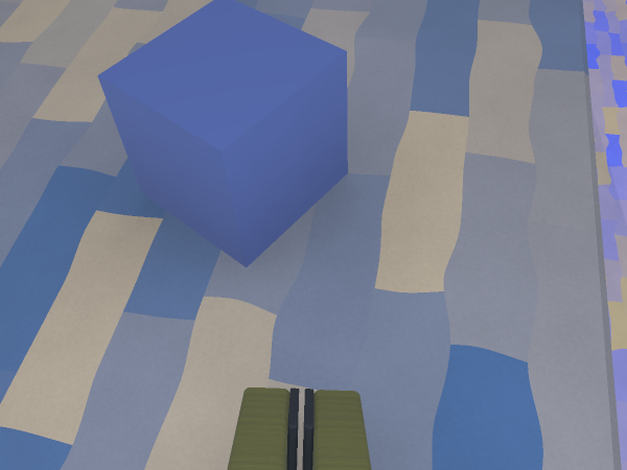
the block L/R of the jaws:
left
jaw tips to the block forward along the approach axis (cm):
2.0
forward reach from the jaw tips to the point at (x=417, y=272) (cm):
3.6
